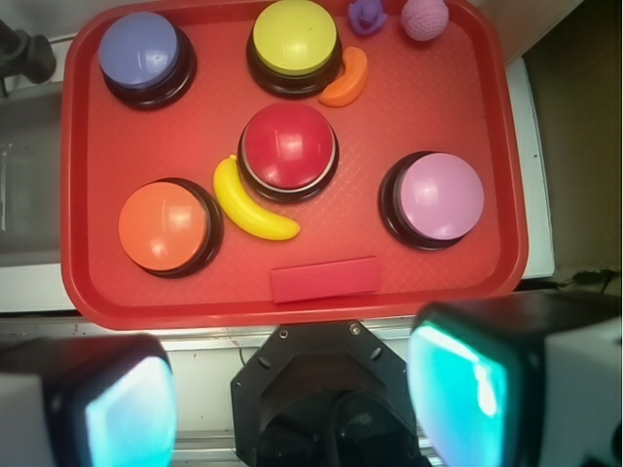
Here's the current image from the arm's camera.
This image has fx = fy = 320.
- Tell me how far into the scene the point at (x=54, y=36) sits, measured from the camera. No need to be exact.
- Roughly 29 cm.
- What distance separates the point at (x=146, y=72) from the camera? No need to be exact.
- Roughly 26 cm.
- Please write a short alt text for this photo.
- A tray holding several round push buttons and a few small toys, seen from above with a robot gripper at the bottom edge.
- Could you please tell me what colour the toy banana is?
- The toy banana is yellow.
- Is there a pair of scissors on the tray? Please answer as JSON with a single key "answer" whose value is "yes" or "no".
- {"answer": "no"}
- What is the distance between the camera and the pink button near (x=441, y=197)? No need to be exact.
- Roughly 25 cm.
